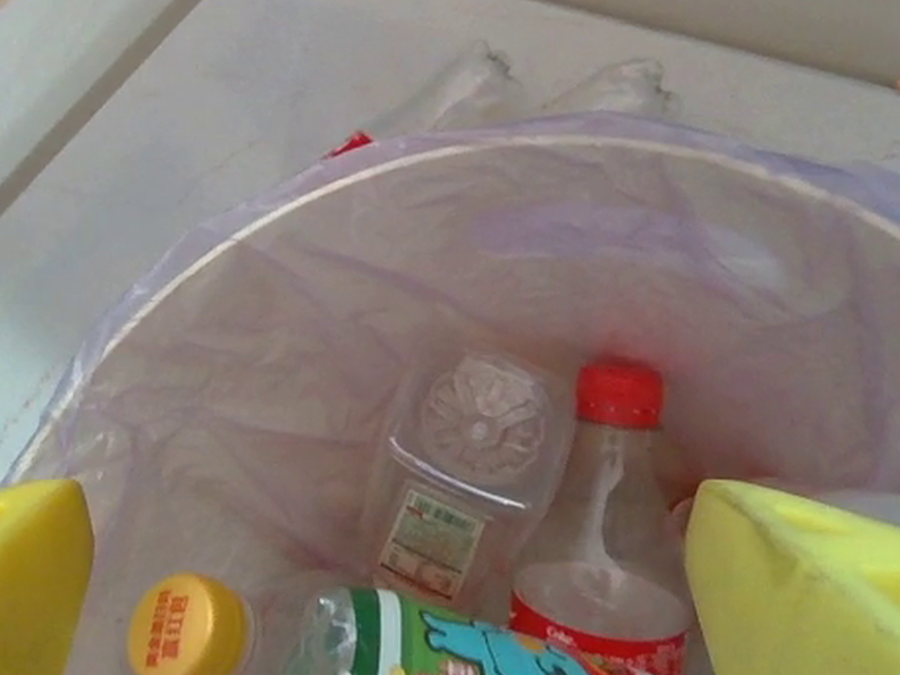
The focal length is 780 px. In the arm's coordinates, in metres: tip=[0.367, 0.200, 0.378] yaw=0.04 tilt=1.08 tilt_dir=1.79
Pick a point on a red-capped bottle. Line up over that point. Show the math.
Red-capped bottle: pixel (600, 579)
Going straight down, the gripper lands at: (557, 647)
Gap right in the image: about 0.011 m
Gap up in the image: about 0.026 m
Image right, in the arm's axes = (cos(yaw), sin(yaw)) = (cos(0.04), sin(0.04)) = (0.999, 0.040)
Image up, in the arm's axes = (-sin(yaw), cos(yaw)) = (-0.040, 0.999)
Move = gap right * image right + gap up * image up = 0.011 * (0.999, 0.040) + 0.026 * (-0.040, 0.999) = (0.010, 0.026) m
Target = tip + move = (0.367, 0.200) + (0.010, 0.026) = (0.377, 0.226) m
Distance to move = sqrt(0.010^2 + 0.026^2) = 0.028 m
Already lined up (within 0.02 m)? 0.028 >= 0.02, so no
